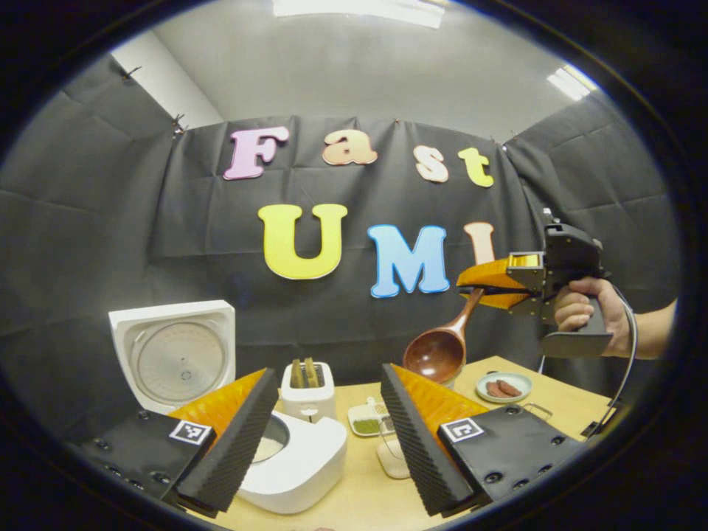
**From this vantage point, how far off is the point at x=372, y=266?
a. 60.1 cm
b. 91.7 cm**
b. 91.7 cm

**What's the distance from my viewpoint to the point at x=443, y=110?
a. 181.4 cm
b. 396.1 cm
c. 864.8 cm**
a. 181.4 cm

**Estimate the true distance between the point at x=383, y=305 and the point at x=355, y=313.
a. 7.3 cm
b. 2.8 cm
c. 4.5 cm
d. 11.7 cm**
d. 11.7 cm

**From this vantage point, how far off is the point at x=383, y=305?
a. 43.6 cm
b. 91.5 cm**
b. 91.5 cm

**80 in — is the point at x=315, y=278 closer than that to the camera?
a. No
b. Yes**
b. Yes

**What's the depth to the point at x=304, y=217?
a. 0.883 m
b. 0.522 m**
a. 0.883 m

